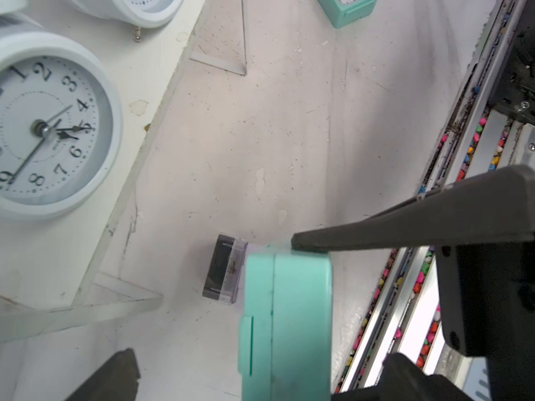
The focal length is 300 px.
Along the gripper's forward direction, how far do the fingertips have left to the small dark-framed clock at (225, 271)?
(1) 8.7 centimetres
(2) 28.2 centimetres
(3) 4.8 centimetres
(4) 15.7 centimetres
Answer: 4
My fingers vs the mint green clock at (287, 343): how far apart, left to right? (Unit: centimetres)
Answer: right 0.7 centimetres
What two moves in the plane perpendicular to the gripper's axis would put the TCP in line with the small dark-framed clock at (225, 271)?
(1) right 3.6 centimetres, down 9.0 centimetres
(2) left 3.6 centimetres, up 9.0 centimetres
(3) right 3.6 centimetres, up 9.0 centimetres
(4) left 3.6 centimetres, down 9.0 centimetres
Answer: 4
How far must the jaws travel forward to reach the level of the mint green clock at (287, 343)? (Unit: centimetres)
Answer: 0.7 centimetres
